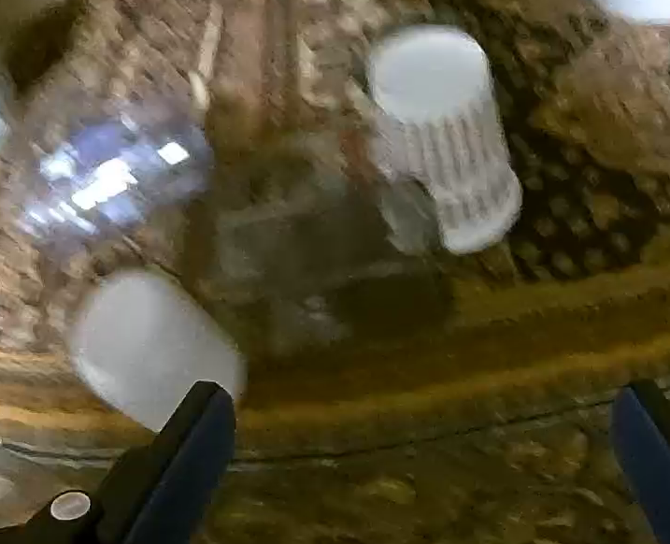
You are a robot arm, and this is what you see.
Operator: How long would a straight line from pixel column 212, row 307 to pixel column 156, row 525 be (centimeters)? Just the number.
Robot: 24.0
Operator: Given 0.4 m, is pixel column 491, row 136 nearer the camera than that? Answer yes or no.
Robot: Yes
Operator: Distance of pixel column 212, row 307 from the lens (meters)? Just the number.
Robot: 0.312
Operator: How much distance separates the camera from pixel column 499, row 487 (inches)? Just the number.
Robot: 8.8
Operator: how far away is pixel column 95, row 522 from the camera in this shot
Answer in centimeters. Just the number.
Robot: 7.4
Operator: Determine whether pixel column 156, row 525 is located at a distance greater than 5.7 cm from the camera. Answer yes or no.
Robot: Yes
